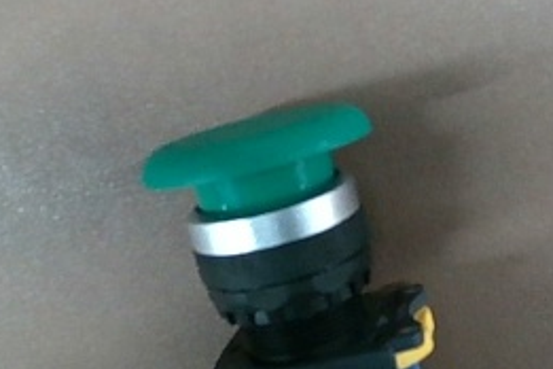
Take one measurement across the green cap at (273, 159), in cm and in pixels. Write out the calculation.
True size ≈ 3.0 cm
Opposite edges: (185, 186), (370, 130)
Size in pixels = √((370 − 185)² + (186 − 130)²) = 193 px
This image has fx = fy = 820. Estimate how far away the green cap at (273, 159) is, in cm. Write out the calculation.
Depth = focal length × true size ÷ size in pixels = 820 × 3.0 ÷ 193 = 12.7 cm
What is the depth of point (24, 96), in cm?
16.3
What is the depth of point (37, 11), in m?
0.16
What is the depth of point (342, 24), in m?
0.15
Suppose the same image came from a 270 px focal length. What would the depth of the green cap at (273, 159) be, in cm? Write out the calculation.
Depth = focal length × true size ÷ size in pixels = 270 × 3.0 ÷ 193 = 4.2 cm
